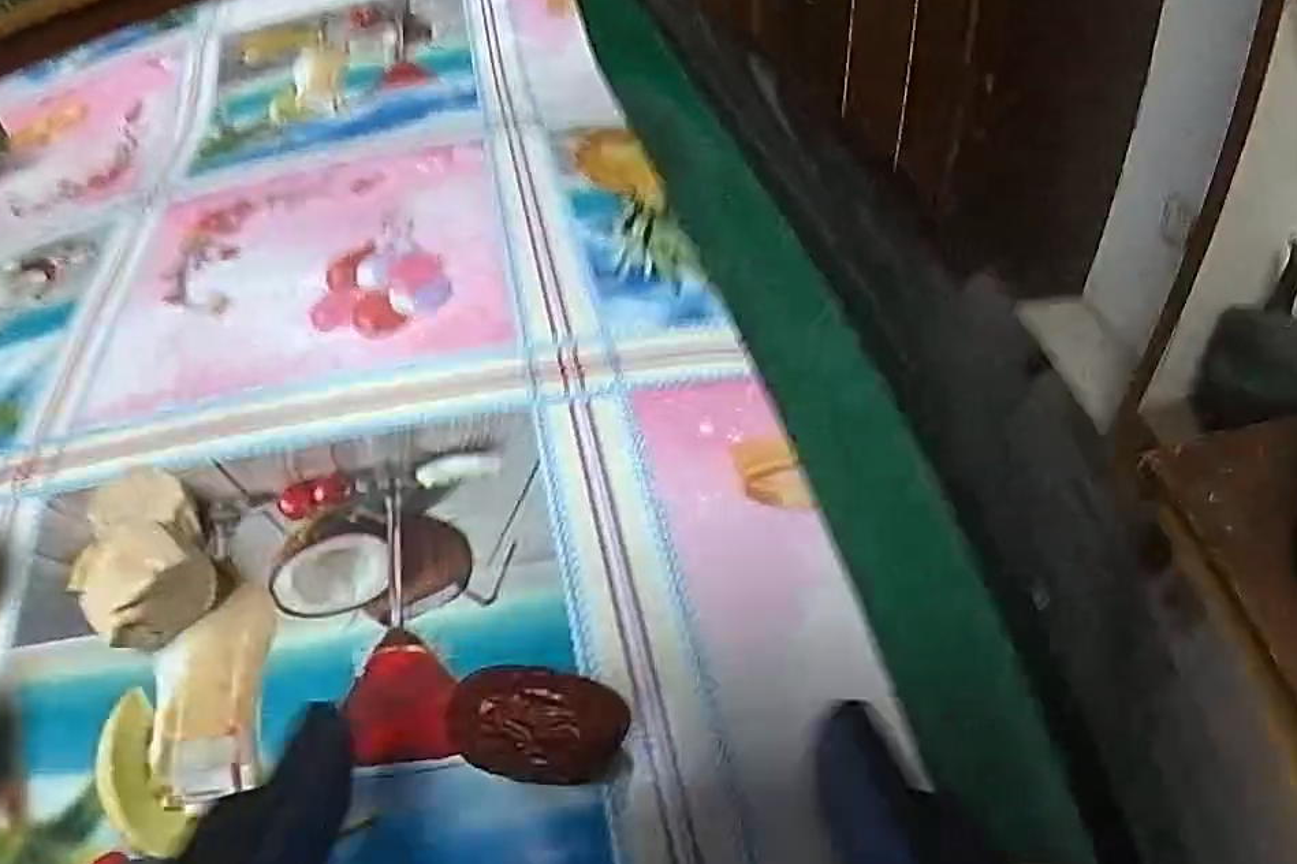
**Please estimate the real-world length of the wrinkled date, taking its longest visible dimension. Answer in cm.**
3 cm

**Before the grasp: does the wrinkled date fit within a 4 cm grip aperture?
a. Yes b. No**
a

